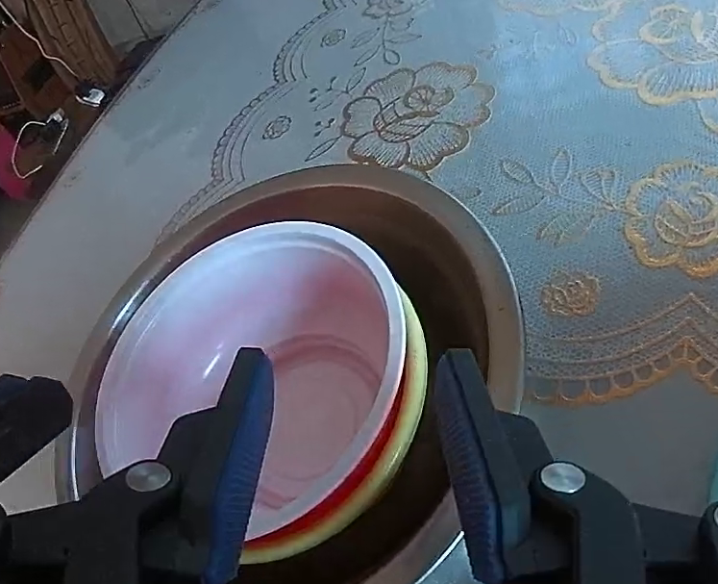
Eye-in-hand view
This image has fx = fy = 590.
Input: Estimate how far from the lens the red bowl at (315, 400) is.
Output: 0.234 m
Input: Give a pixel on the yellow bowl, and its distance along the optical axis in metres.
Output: (415, 401), 0.164 m
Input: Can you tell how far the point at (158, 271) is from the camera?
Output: 0.241 m
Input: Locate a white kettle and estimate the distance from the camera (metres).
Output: no white kettle in this image
